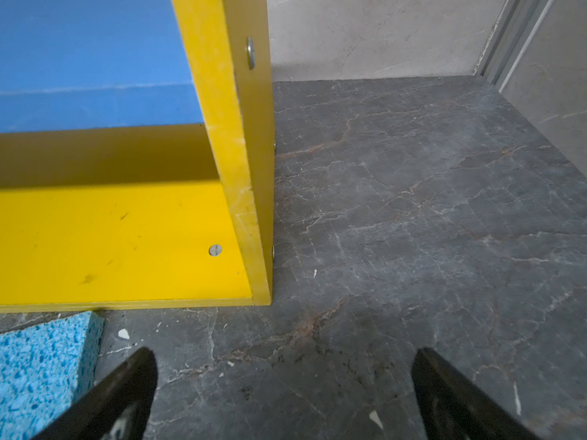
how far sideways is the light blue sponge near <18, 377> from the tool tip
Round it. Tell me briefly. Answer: About 15 cm left, I think.
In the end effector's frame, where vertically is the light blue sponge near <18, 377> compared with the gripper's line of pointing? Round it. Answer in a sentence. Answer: Go 6 cm down.
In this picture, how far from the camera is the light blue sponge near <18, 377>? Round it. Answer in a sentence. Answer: That's 15 cm.
